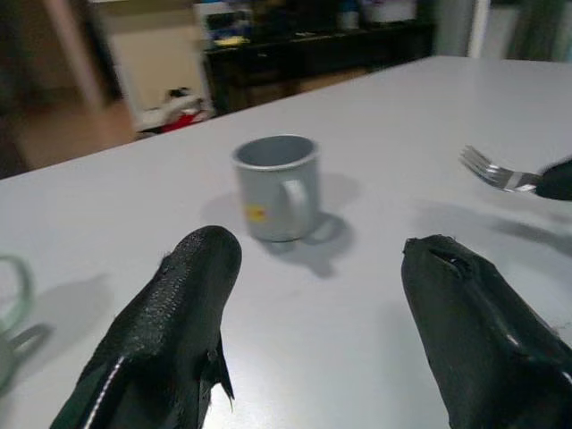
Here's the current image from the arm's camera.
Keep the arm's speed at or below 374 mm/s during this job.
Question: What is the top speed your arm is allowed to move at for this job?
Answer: My arm may move at no more than 374 mm/s.

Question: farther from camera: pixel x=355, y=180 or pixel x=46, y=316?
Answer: The more distant is pixel x=355, y=180.

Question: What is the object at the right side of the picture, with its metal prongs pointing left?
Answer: A fork.

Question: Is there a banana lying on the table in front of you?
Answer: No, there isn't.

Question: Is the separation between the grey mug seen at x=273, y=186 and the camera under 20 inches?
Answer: yes

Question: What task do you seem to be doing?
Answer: Probably reaching to grasp a mug.

